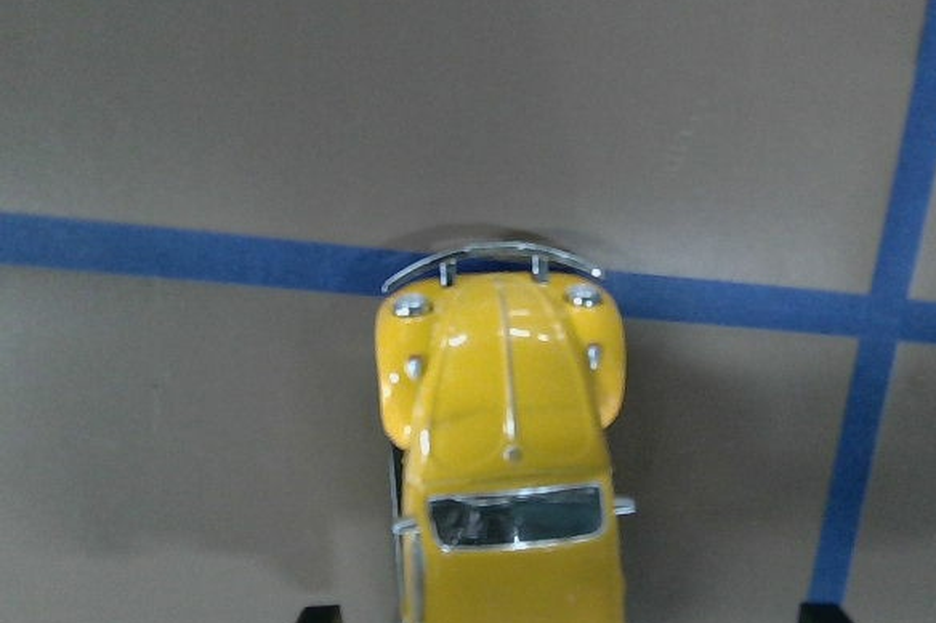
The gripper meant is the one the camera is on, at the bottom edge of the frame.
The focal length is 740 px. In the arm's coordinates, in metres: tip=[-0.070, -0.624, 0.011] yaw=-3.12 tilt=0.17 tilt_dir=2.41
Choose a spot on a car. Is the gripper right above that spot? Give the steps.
Car: pixel (500, 359)
Spot straight below the gripper: (574, 619)
Gap right in the picture ≈ -0.016 m
Gap up in the picture ≈ 0.060 m
Picture right, in the arm's axes = (cos(yaw), sin(yaw)) = (cos(-3.12), sin(-3.12)) = (-1.000, -0.022)
Picture up, in the arm's axes = (-sin(yaw), cos(yaw)) = (0.022, -1.000)
Move = gap right · picture right + gap up · picture up = -0.016 · (-1.000, -0.022) + 0.060 · (0.022, -1.000) = (0.017, -0.060) m
Goal = tip + move = (-0.070, -0.624) + (0.017, -0.060) = (-0.053, -0.684) m
Distance to move = √(0.017² + (-0.060)²) = 0.062 m
Lined up (within 0.02 m)? 0.062 ≥ 0.02, so no
